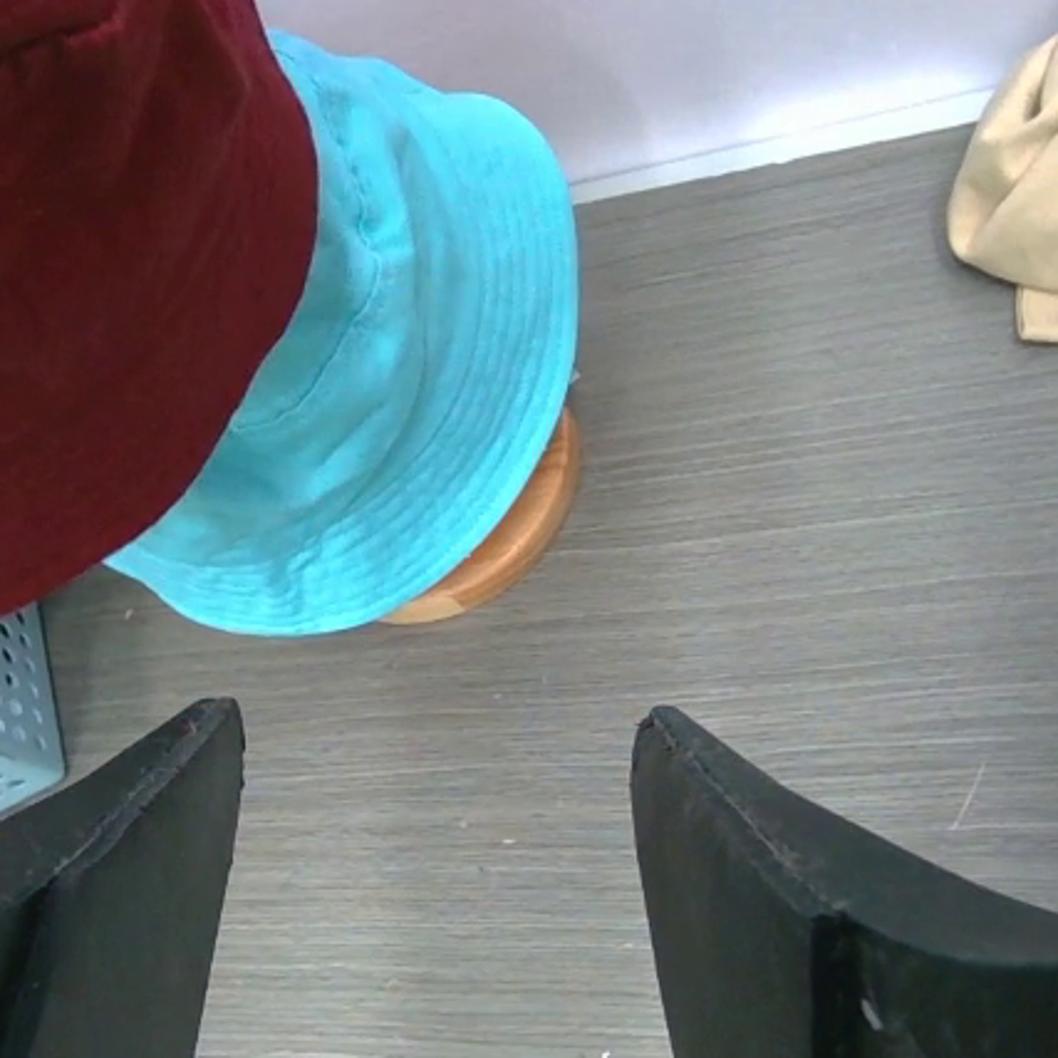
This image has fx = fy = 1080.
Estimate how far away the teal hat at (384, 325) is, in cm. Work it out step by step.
Real size ≈ 21.3 cm
Edge pixels: (287, 634), (457, 95)
Apparent size = √((457 - 287)² + (634 - 95)²) = 565 px
Depth = focal length × real size / apparent size = 1080 × 21.3 / 565 = 40.7 cm
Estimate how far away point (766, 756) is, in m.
0.43
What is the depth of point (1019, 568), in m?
0.42
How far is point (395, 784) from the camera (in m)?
0.48
